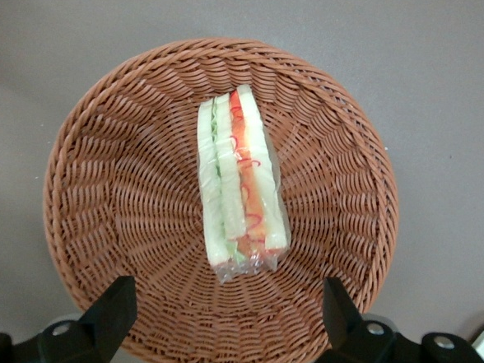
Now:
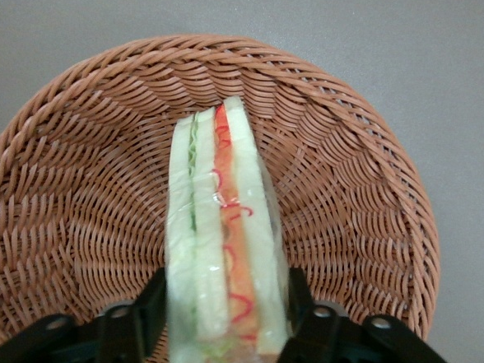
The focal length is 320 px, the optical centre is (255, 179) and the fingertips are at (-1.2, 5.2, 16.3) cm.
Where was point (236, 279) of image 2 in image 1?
[250, 204]
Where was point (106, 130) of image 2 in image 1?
[144, 111]
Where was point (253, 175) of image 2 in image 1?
[260, 139]
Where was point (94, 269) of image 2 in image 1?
[131, 223]
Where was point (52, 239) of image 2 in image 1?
[100, 197]
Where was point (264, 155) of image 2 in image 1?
[267, 130]
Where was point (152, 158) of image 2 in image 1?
[180, 133]
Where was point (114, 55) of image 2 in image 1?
[157, 53]
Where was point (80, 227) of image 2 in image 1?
[121, 189]
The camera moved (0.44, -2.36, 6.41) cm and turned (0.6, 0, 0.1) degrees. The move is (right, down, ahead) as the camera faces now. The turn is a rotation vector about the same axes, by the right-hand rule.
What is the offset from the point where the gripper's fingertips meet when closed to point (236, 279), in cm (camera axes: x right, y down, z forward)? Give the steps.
In image 1: (250, 204)
Lens distortion: small
Corrected for the turn = (250, 204) rotated by (-0.6, 0, -0.1) degrees = (250, 207)
Parallax in y = 207 - 279 = -72 px
Pixels from centre = 207 - 179 = 28 px
Depth = (focal length · move down - pixels from centre · move ahead) / parallax = (320 · (-2.36) - 28 · 6.41) / (-72) = (-755.2 - 179.48) / (-72) = -934.68 / (-72) = 13.0 cm
Right of the camera = (x - centre x) · depth / focal length = (236 - 255) · 13.0 / 320 = -0.8 cm
Down from the camera = (y - centre y) · depth / focal length = (279 - 179) · 13.0 / 320 = 4.1 cm
From the fingertips = (right, down, depth) - fingertips = (-0.8, 4.1, 13.0) - (-1.2, 5.2, 16.3) = (0.4, -1.1, -3.3) cm
Would closing now pinch that exact spot? maybe
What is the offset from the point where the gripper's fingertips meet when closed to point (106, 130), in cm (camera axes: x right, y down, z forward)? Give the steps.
In image 1: (144, 111)
Lens distortion: small
Corrected for the turn = (144, 111) rotated by (-0.6, 0, -0.1) degrees = (144, 115)
Parallax in x = 144 - 106 = 38 px
Pixels from centre = 144 - 255 = -111 px
Depth = (focal length · move right - pixels from centre · move ahead) / parallax = (320 · 0.44 - (-111) · 6.41) / 38 = (140.8 - (-711.51)) / 38 = 852.31 / 38 = 22.4 cm
Right of the camera = (x - centre x) · depth / focal length = (106 - 255) · 22.4 / 320 = -10.4 cm
Down from the camera = (y - centre y) · depth / focal length = (130 - 179) · 22.4 / 320 = -3.4 cm
From the fingertips = (right, down, depth) - fingertips = (-10.4, -3.4, 22.4) - (-1.2, 5.2, 16.3) = (-9.2, -8.6, 6.1) cm
Would closing now pinch that exact spot? no
